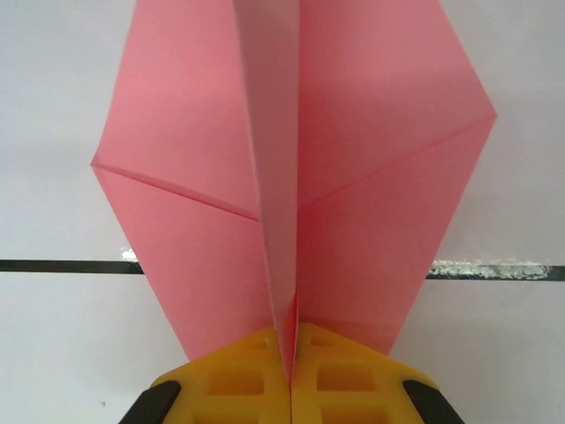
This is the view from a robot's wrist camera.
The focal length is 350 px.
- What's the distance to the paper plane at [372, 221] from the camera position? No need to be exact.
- 95 millimeters from the camera.
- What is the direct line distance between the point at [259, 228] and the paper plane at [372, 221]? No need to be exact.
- About 32 millimeters apart.
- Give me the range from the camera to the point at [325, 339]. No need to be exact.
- That's 80 millimeters.
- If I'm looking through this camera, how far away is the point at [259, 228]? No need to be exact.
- I'd estimate 100 millimeters.
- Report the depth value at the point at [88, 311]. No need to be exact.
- The point at [88, 311] sits about 110 millimeters away.
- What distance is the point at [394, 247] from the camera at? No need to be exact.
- About 95 millimeters from the camera.
